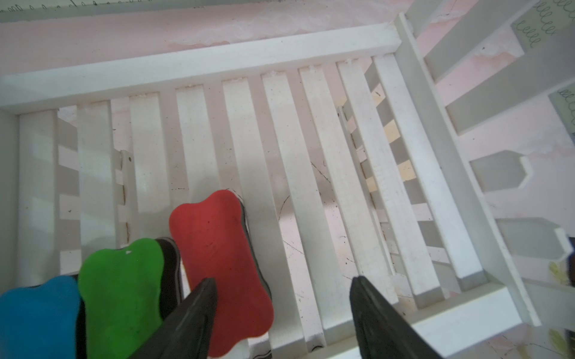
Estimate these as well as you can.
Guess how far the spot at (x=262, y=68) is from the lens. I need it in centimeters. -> About 14.6 cm
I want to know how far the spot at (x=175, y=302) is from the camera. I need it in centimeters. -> About 9.6 cm
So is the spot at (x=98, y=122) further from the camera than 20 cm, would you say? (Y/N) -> N
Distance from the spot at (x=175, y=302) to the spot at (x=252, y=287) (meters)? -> About 0.037 m
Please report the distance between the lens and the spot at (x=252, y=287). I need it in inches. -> About 3.9 in
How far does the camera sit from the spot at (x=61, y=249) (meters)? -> About 0.115 m
